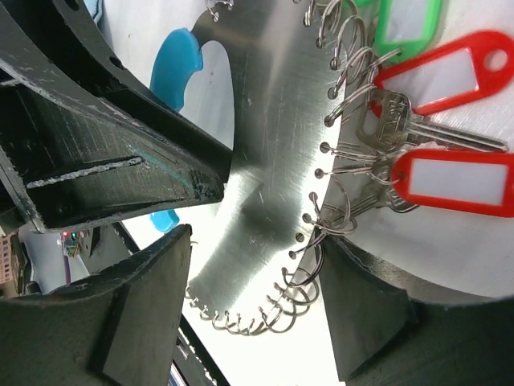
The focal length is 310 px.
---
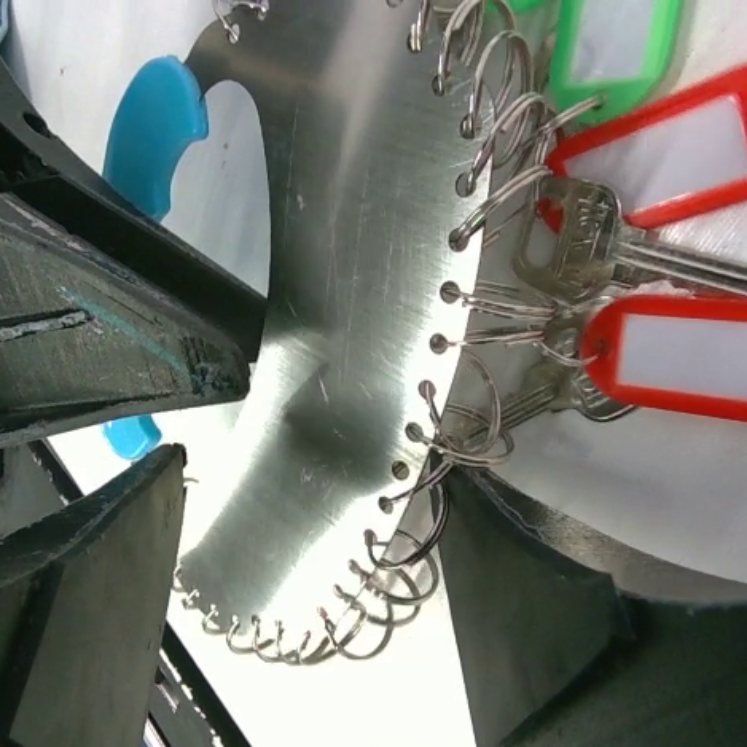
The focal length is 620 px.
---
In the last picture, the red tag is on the right.
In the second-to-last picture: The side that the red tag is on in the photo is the right.
